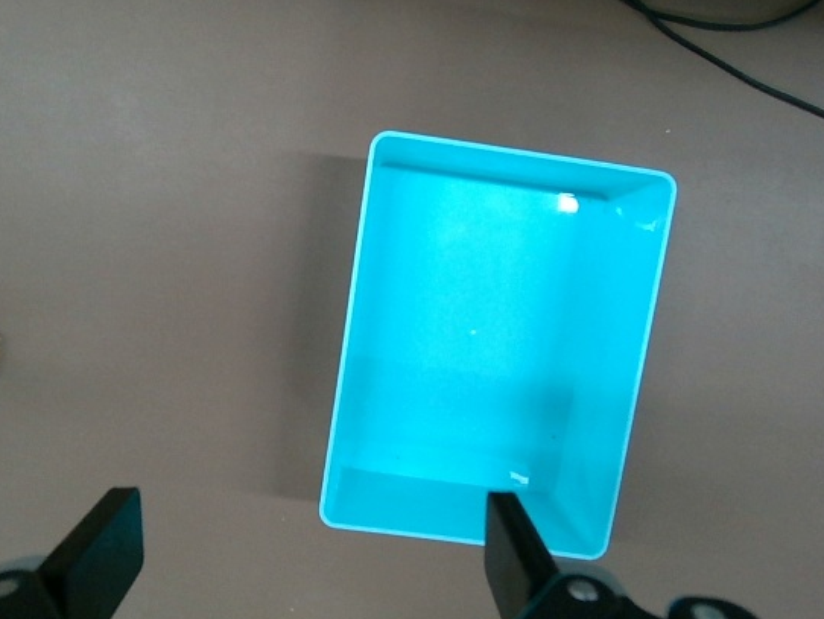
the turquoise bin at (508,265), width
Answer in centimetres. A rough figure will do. around 26 centimetres
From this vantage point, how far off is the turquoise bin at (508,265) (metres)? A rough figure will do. around 0.56 metres
